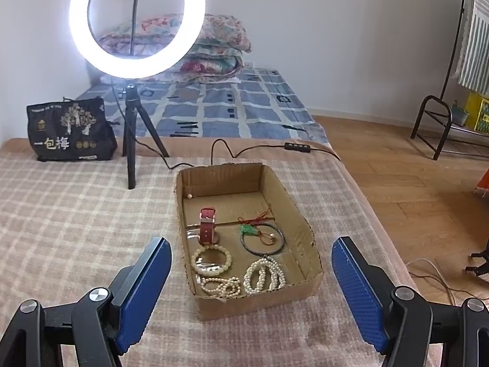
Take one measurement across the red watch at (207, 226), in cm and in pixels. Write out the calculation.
Physical size: about 5.5 cm
Edge pixels: (207, 207), (207, 245)
Size in pixels = 245 - 207 = 38 px
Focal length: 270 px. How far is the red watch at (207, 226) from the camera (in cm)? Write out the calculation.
Distance = focal length * physical size / size in pixels = 270 * 5.5 / 38 = 39.1 cm
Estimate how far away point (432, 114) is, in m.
1.55
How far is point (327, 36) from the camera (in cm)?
154.1
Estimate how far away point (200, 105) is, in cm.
95.0
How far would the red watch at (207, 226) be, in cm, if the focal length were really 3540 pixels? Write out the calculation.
Distance = focal length * physical size / size in pixels = 3540 * 5.5 / 38 = 512.4 cm
